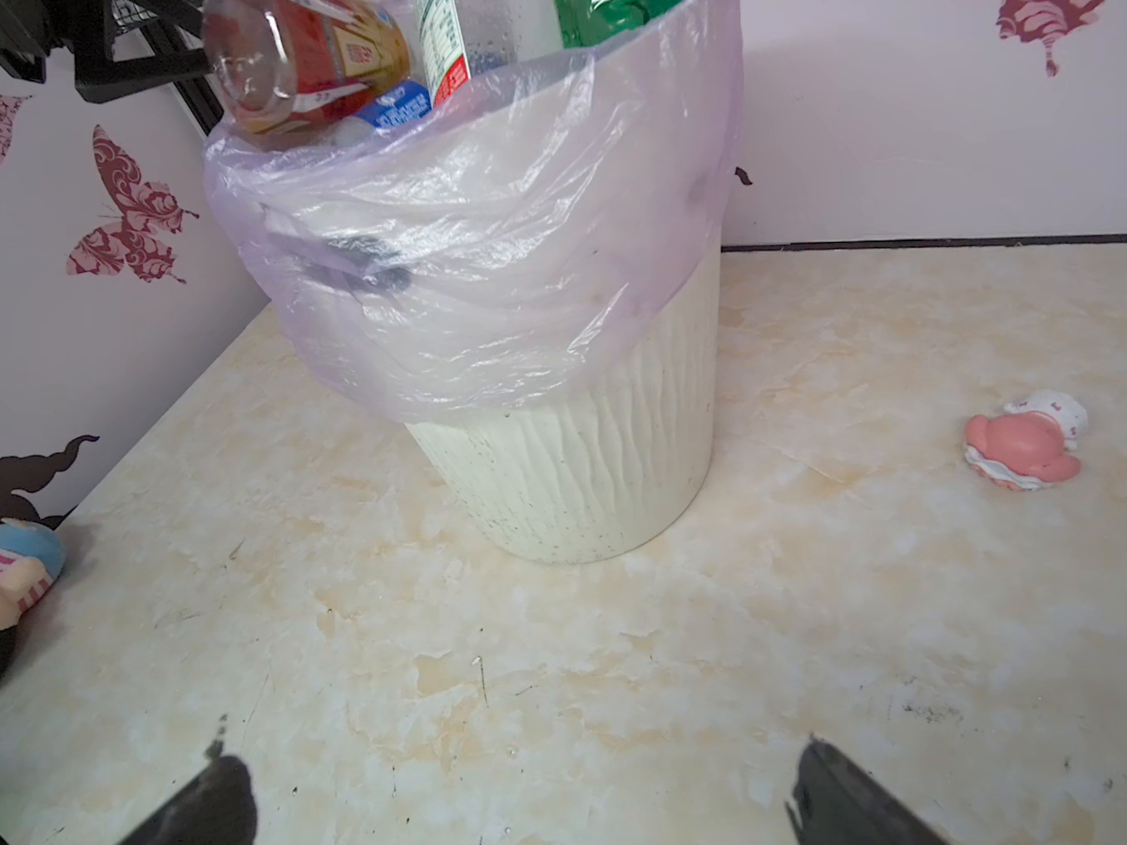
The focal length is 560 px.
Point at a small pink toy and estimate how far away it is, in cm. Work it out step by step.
Position in the image: (1020, 444)
Edges: (1015, 401), (1043, 487)
Size in pixels = sqrt((1043 - 1015)^2 + (487 - 401)^2) = 90 px
Actual size ≈ 5.7 cm
Distance = focal length * actual size / size in pixels = 560 * 5.7 / 90 = 35.5 cm
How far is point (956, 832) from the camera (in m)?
0.276
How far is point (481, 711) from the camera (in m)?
0.380
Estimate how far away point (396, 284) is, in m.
0.224
